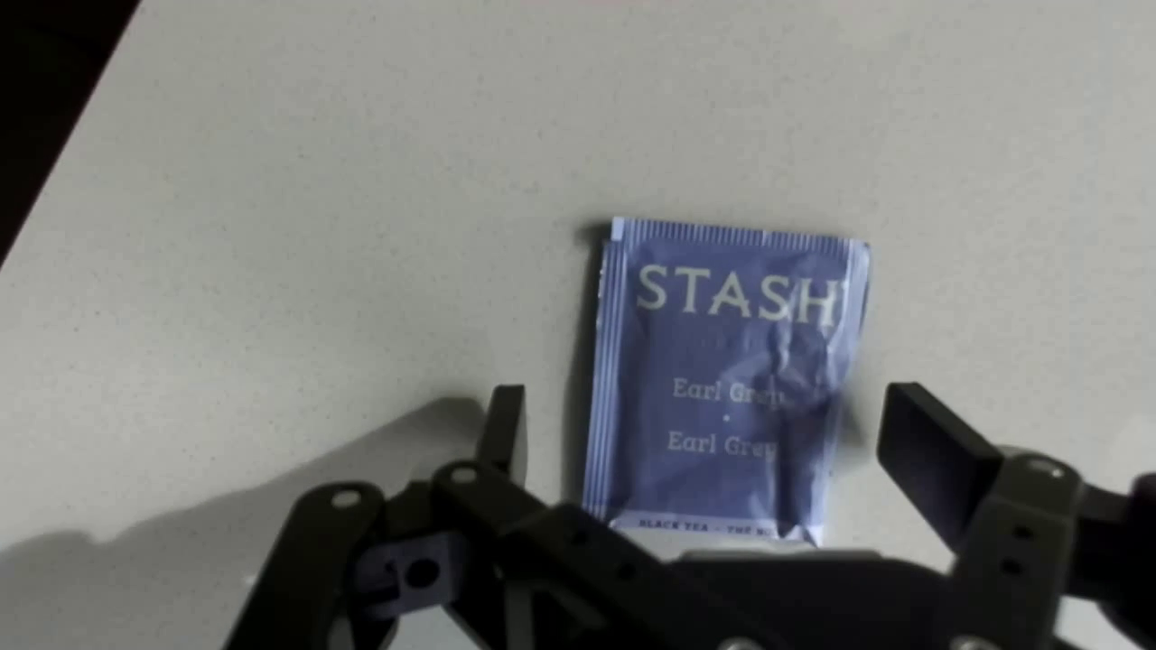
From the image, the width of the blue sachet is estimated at six centimetres.
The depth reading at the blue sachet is sixteen centimetres.
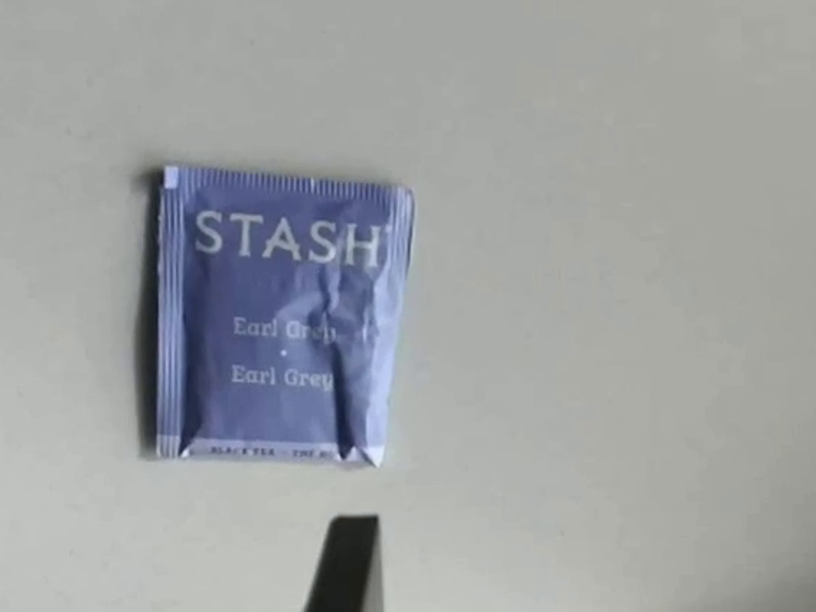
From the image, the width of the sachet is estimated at six centimetres.
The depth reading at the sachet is twenty-eight centimetres.
